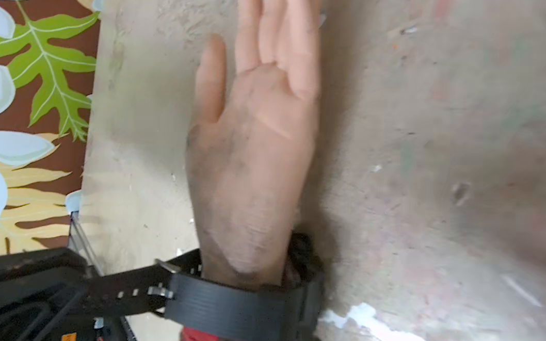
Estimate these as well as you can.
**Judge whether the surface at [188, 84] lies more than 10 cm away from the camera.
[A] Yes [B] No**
[A]

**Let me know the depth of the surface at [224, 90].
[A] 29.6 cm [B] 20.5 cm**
[B]

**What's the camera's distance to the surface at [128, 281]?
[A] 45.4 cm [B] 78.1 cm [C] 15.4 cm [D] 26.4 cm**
[C]

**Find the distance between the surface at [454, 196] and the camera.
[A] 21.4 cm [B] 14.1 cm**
[B]

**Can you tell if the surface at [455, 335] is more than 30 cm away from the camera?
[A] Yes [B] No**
[B]

